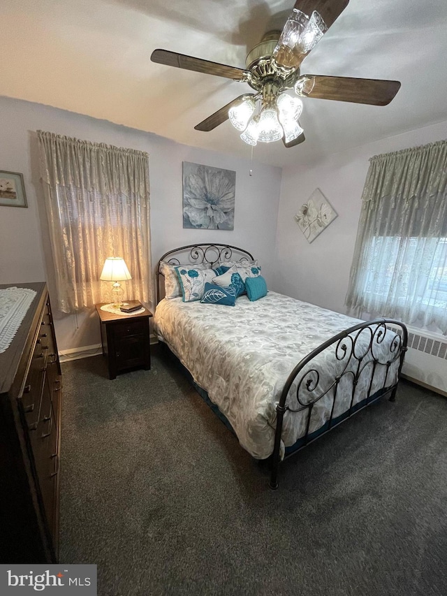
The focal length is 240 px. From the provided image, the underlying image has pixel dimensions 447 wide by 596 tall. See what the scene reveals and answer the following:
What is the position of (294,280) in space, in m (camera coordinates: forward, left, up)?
(3.82, -1.13, 0.28)

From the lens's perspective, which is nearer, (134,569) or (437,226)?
(134,569)

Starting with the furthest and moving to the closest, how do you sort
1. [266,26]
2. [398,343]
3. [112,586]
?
[398,343], [266,26], [112,586]

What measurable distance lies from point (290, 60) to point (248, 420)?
180cm

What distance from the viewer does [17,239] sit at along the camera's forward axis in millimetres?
2314

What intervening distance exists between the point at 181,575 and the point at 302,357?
1213mm

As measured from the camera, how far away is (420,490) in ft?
4.83

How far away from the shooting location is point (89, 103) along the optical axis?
6.89 ft

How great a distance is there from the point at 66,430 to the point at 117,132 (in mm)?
2856

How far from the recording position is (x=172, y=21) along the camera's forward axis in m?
1.27

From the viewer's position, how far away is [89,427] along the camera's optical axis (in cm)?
184

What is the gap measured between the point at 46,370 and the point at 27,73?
2098mm

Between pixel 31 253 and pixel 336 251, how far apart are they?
3506 millimetres

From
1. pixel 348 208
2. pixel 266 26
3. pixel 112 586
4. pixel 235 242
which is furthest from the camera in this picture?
pixel 235 242

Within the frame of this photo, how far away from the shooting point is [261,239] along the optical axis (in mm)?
3904

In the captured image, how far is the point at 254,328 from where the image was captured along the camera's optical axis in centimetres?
203

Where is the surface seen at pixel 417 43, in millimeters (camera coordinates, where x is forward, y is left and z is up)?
(1337, -1083, 1421)

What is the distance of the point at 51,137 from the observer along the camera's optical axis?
7.30ft

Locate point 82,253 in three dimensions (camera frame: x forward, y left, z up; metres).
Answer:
(2.52, 1.49, 0.46)

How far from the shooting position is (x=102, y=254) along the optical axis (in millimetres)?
2648

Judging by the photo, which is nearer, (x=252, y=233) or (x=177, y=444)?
(x=177, y=444)

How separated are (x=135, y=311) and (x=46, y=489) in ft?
5.23
